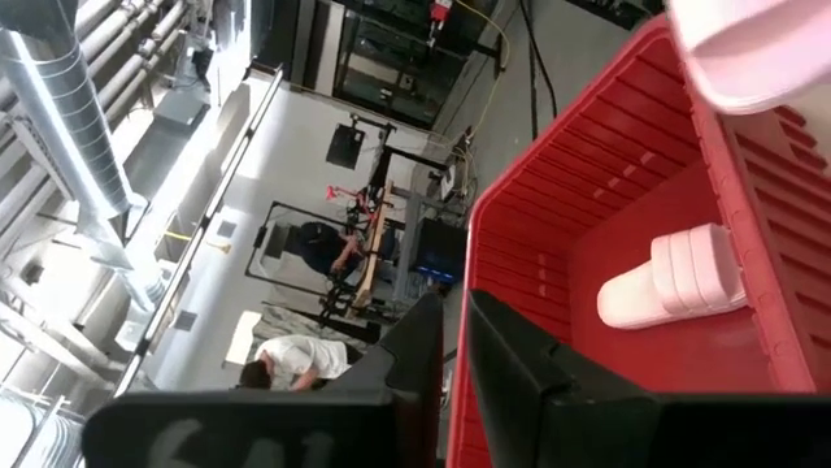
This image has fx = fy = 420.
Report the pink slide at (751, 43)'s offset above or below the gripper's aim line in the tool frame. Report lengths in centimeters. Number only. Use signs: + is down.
-8.2
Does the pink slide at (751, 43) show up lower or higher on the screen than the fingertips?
Higher.
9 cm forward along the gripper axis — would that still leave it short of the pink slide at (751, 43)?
Yes.
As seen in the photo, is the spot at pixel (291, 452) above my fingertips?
No.
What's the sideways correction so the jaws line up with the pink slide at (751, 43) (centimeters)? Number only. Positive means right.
20.7
